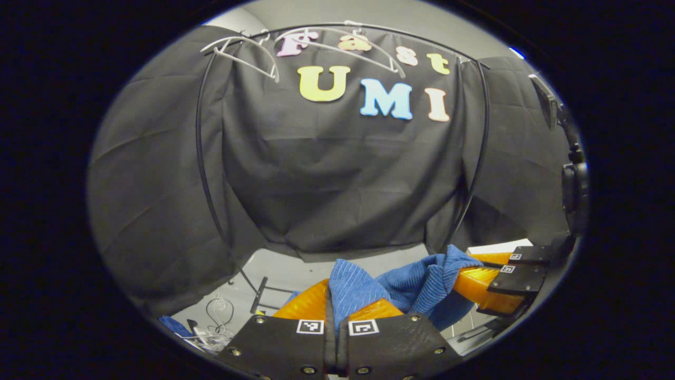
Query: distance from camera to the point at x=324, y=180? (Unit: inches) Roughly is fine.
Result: 39 inches
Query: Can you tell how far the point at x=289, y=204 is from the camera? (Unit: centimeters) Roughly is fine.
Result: 103 centimeters
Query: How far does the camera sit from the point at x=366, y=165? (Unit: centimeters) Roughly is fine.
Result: 100 centimeters
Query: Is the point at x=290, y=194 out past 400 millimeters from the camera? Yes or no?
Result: yes
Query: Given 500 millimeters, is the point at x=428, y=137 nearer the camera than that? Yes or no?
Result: no
